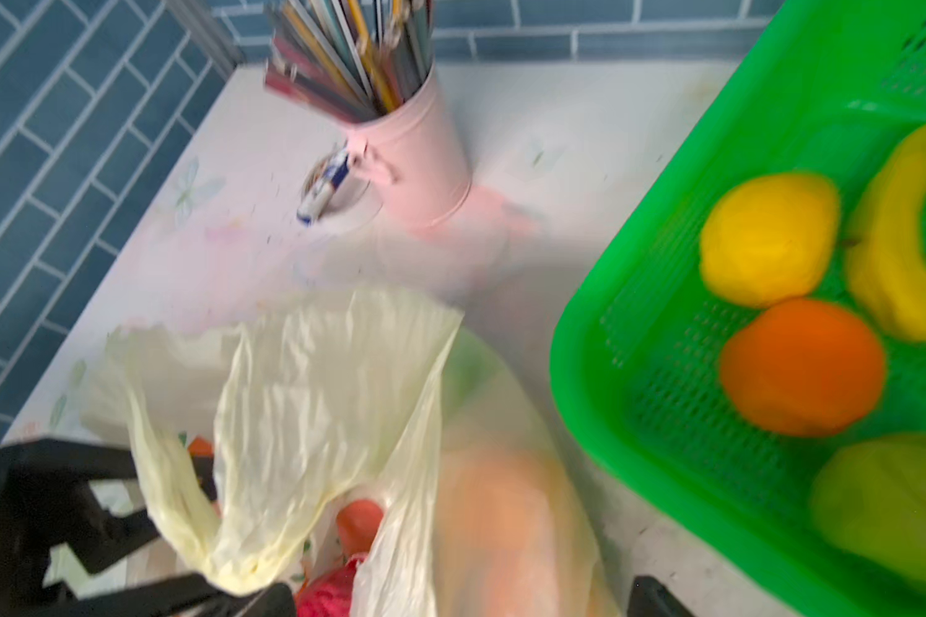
my fingertips and the banana, less than 52 cm apart? (Y/N) -> Y
Would a move to the left bring the gripper in line with the yellow fruit? (Y/N) -> N
How far must you still advance to be level with the yellow fruit? -> approximately 18.0 cm
Using the camera on the wrist, should the hand be nudged up or down to point right at the yellow fruit? -> up
